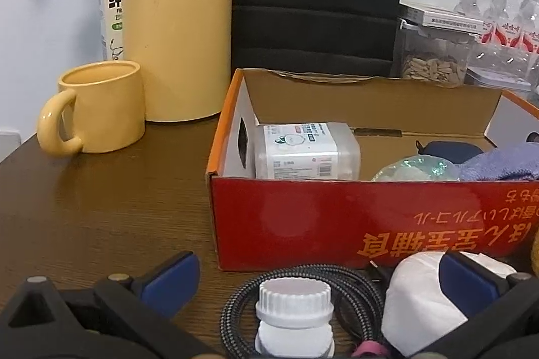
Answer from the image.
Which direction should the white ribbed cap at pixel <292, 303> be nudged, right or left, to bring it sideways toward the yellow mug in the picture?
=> Left
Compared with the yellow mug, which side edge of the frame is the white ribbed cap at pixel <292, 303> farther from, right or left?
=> Left
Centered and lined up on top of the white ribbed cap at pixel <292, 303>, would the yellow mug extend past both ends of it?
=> Yes
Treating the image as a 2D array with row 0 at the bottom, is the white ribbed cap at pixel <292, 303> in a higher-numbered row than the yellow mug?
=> No
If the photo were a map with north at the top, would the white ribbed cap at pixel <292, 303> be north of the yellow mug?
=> No
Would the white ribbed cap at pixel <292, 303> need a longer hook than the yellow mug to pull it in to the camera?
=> No
